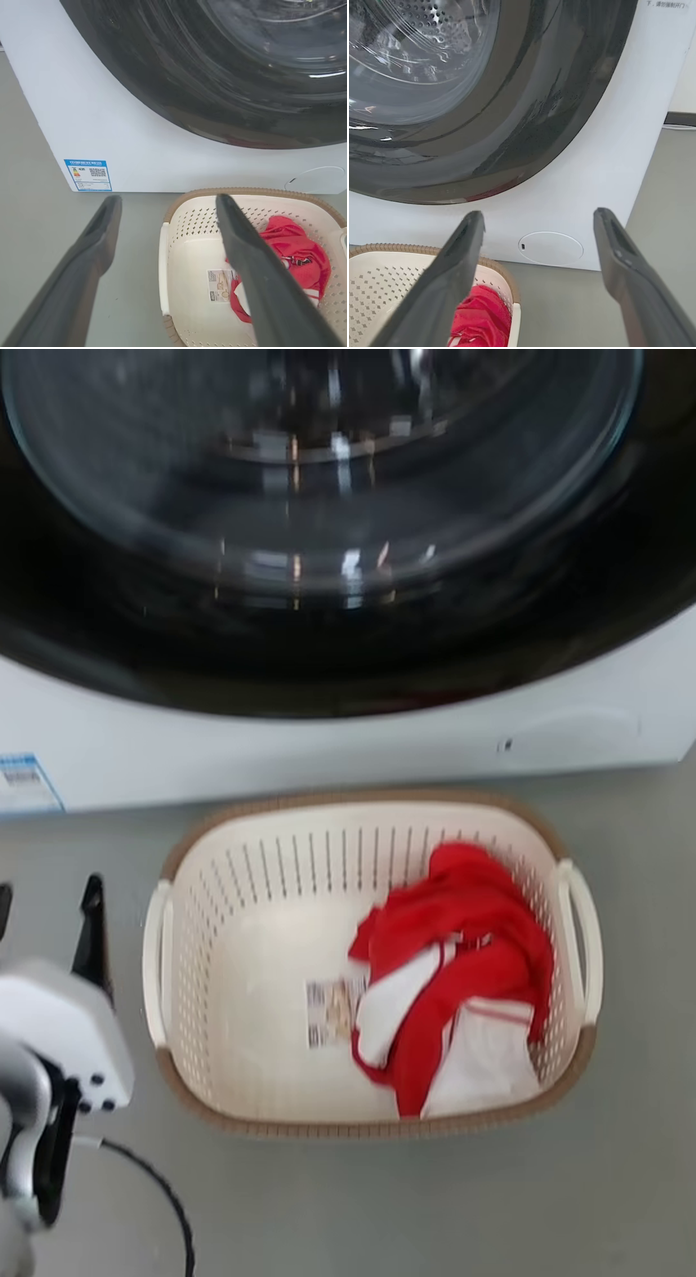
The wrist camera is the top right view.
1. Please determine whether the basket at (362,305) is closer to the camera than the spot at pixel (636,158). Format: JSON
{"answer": false}
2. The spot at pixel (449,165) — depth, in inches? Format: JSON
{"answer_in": 11.4}
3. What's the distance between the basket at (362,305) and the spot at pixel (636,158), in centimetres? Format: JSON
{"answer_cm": 46.9}
